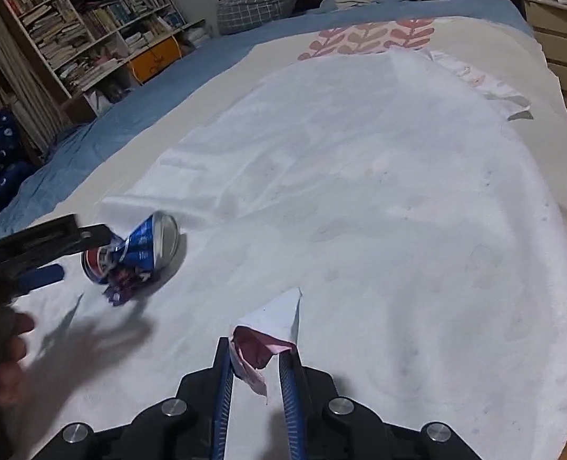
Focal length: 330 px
Please tell me the depth of the spot at (459, 420) as seen from the camera. approximately 4.6 inches
the depth at the spot at (69, 263)? approximately 14.5 inches
In three-dimensional space, how far apart are the spot at (228, 240) and the spot at (238, 4)? approximately 67.7 inches
Work out how far the spot at (185, 207) is from the camera's viewpoint. approximately 14.4 inches
depth check: the spot at (25, 430) vs the spot at (105, 121), which is farther the spot at (105, 121)
What is the distance between the camera and the spot at (238, 4)? approximately 56.7 inches
